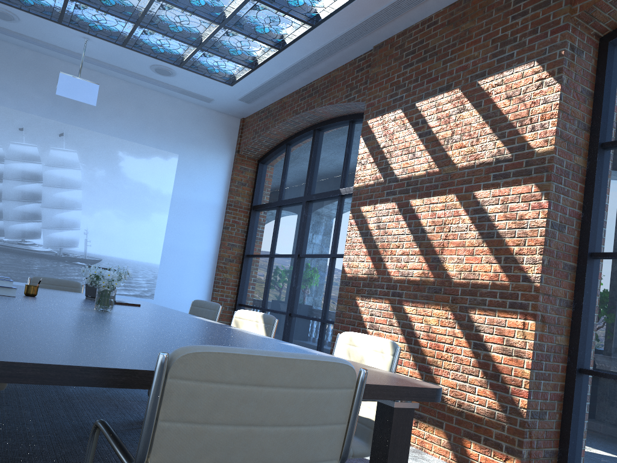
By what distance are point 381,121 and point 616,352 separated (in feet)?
10.4

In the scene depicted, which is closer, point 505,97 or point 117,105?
point 505,97

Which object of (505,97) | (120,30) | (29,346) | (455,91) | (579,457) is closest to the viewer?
(29,346)

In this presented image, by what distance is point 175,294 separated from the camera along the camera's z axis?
28.2 feet

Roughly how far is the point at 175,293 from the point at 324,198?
10.0 ft

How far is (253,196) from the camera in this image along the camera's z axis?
913cm

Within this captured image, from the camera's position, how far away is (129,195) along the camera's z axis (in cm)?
823

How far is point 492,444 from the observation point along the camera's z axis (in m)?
3.78

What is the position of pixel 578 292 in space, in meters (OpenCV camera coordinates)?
(1.95, 0.28, 3.85)

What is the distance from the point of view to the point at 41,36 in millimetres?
7042

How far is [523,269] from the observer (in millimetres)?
3818

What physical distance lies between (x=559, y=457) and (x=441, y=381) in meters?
0.97

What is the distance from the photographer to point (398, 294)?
16.1ft

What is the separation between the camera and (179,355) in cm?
115

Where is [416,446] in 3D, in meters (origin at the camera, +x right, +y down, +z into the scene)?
(0.89, 1.59, 4.39)

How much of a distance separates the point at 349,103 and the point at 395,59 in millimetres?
919

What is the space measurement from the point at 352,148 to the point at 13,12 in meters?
4.45

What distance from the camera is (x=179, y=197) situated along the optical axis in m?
8.63

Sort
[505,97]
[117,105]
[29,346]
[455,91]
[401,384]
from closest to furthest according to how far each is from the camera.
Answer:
[29,346] → [401,384] → [505,97] → [455,91] → [117,105]

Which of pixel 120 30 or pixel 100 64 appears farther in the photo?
pixel 100 64

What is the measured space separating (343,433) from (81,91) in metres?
6.54

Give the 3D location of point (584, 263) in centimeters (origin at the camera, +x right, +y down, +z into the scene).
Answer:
(199, 8, 385)

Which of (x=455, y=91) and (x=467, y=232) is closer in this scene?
(x=467, y=232)
